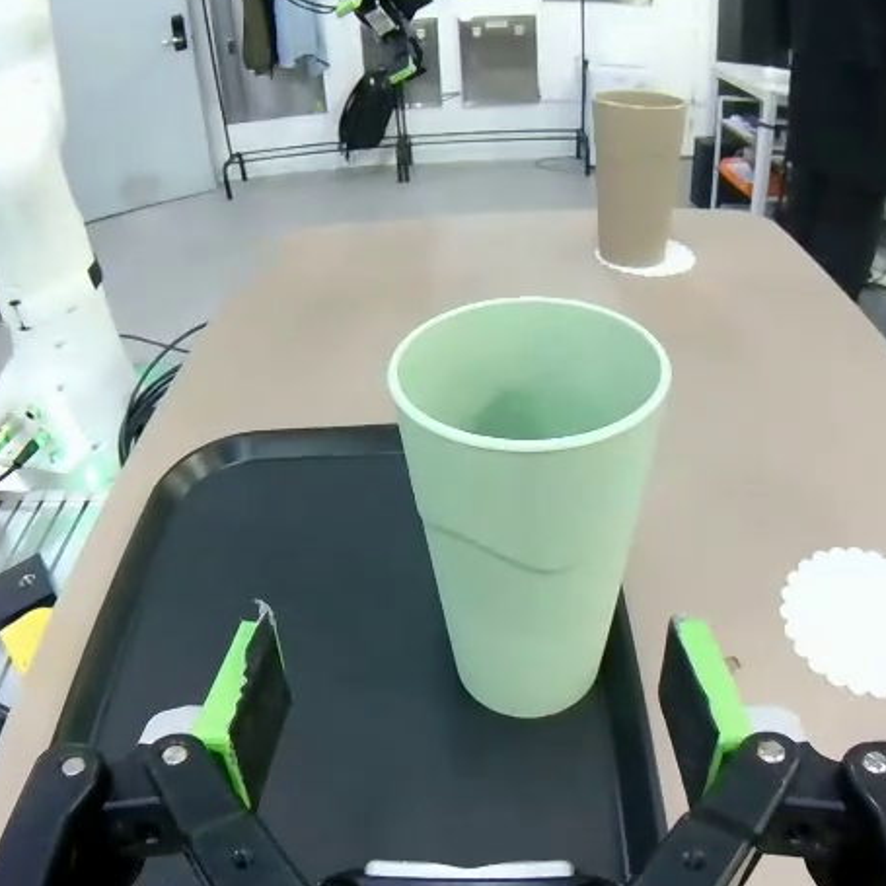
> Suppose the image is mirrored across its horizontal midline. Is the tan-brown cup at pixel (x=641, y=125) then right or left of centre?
right
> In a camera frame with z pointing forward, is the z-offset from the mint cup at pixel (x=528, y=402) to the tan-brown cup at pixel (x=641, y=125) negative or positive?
positive
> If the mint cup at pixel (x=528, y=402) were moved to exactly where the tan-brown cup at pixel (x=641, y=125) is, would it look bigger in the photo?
no
